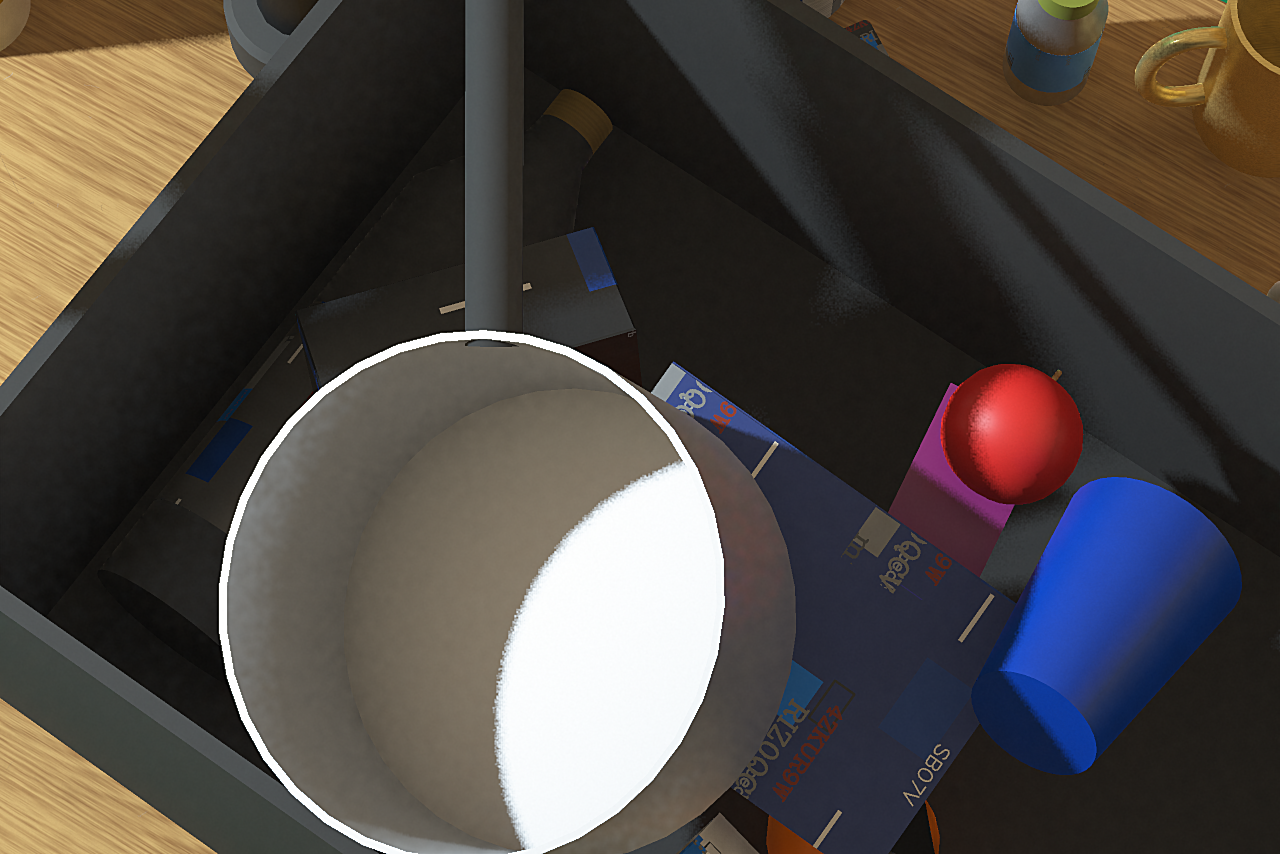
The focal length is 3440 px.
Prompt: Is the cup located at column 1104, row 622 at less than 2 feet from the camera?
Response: no

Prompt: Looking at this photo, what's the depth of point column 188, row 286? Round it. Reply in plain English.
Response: The distance between the lens and point column 188, row 286 is 5 feet.

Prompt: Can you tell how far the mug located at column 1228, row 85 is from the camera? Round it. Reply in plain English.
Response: Measured from the camera, the mug located at column 1228, row 85 is 5 feet away.

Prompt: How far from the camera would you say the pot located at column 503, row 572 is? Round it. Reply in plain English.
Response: Measured from the camera, the pot located at column 503, row 572 is 5 feet away.

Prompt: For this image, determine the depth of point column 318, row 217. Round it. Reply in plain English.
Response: Point column 318, row 217 sits 5 feet from the camera.

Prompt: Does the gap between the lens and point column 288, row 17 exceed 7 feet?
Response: no

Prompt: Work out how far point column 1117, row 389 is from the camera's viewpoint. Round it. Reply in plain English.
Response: Along the camera's viewing axis, point column 1117, row 389 is 5 feet out.

